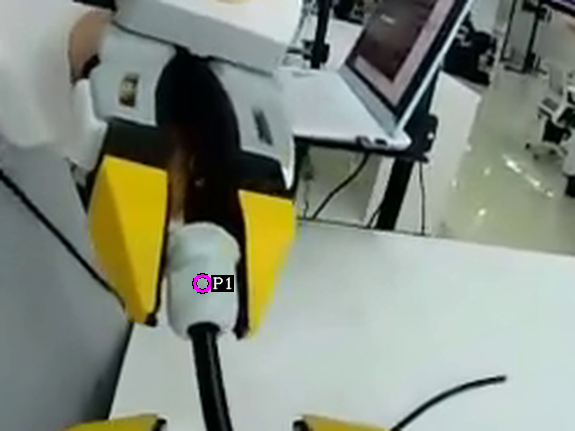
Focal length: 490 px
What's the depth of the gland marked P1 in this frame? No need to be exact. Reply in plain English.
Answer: Judging by eye, the gland marked P1 is 14 cm from the camera.
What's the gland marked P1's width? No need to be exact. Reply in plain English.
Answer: For the gland marked P1, the width is 2 cm.
